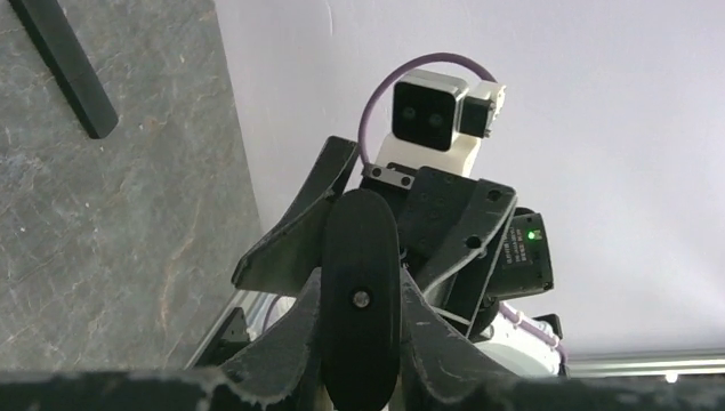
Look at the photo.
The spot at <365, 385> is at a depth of eighty-eight millimetres.
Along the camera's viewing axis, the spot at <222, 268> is six hundred eighty-seven millimetres out.
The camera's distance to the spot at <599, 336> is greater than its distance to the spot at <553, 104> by one hundred thirty millimetres.
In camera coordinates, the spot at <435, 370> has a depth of seventy-four millimetres.
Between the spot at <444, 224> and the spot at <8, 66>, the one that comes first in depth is the spot at <444, 224>.
